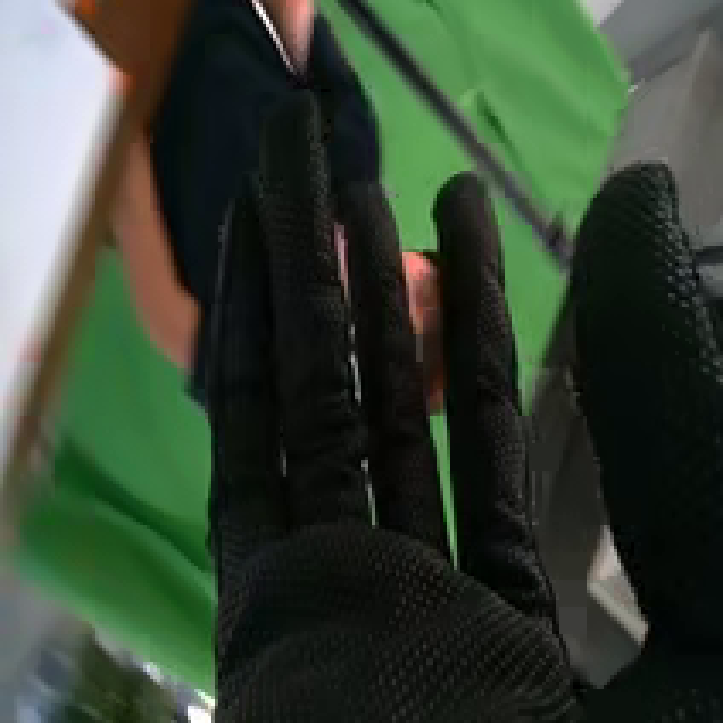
the spot at pixel (138, 42) to the spot at pixel (329, 90) straight line (cm): 44.6
range delta the spot at pixel (329, 90) minus the spot at pixel (138, 42) (cm): 40.3
closer: the spot at pixel (629, 649) or the spot at pixel (131, 540): spot at pixel (131, 540)
the spot at pixel (629, 649) to the spot at pixel (131, 540) straight line (cm): 279.2
